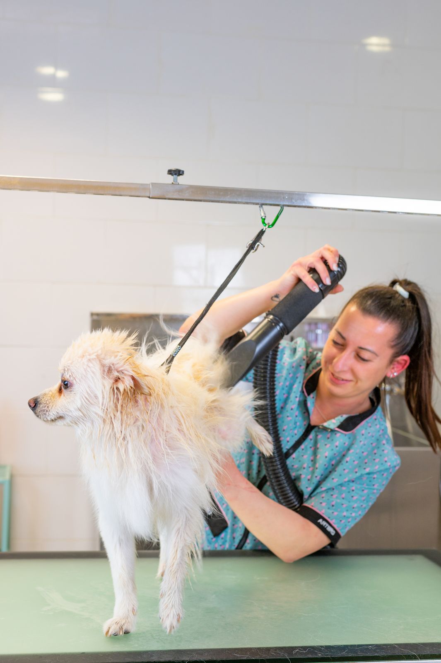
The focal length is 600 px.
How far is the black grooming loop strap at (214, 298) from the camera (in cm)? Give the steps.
Endpoints: (265, 229), (164, 368)
True span ≈ 28.1 cm
Span in pixels = √((265 - 164)² + (368 - 229)²) = 172 px
Distance from the camera = focal length × true span / span in pixels = 600 × 28.1 / 172 = 98.0 cm
